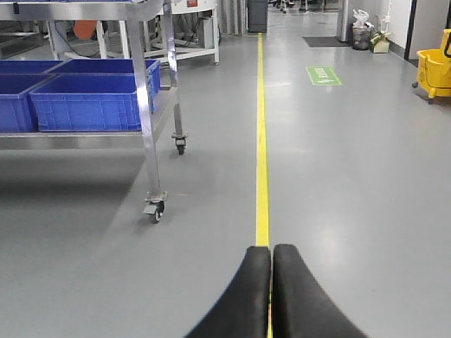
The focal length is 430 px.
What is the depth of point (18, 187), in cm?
215.0
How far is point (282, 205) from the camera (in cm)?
202.0
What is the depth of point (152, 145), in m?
1.78
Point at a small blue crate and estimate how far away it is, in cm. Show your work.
Position in the image: (74, 102)
Opposite edges: (33, 102), (137, 102)
Size in the image = 137 - 33 = 104 px
Real size ≈ 41.1 cm
Depth = focal length × real size / size in the image = 430 × 41.1 / 104 = 169.9 cm
